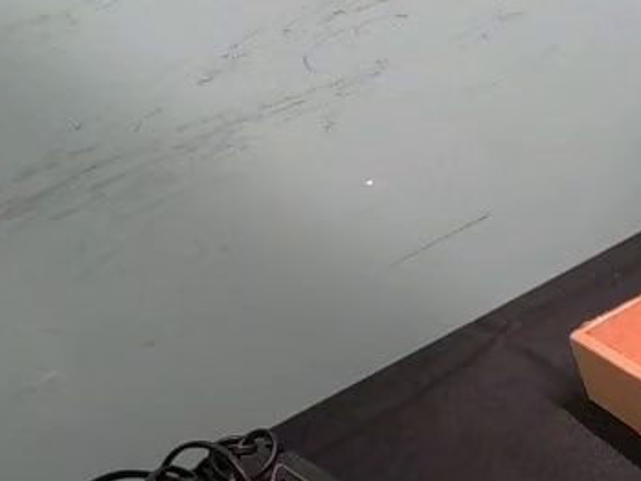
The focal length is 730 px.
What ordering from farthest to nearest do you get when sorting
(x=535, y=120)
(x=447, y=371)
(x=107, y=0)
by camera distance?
1. (x=535, y=120)
2. (x=107, y=0)
3. (x=447, y=371)

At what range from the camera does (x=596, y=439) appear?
1.070 feet

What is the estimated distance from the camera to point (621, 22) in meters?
0.741

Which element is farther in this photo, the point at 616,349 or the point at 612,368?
the point at 616,349

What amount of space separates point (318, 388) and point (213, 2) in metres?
0.384

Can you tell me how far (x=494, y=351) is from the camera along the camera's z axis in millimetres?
424

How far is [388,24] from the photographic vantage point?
2.243 feet

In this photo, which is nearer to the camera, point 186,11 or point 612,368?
point 612,368

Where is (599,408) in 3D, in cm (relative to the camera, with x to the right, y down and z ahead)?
(13.8, 8.3, 34.4)

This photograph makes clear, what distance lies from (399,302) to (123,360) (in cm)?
28.0

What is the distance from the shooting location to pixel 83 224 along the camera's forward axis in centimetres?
65.4

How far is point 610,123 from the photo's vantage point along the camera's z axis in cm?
76.5

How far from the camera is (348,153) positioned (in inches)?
27.60

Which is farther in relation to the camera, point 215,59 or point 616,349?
point 215,59

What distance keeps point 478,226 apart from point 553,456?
1.463 ft

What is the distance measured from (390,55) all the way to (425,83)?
0.144 ft

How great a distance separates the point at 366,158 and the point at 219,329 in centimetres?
21.8

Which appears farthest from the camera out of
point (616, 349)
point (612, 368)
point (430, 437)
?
point (430, 437)

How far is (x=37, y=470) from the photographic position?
2.274 feet

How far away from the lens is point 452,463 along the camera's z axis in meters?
0.350

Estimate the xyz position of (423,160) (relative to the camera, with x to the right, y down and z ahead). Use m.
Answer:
(0.103, -0.078, 0.721)

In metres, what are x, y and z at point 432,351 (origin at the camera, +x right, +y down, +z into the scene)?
(0.071, 0.071, 0.452)

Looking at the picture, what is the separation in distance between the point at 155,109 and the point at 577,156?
43.3 centimetres
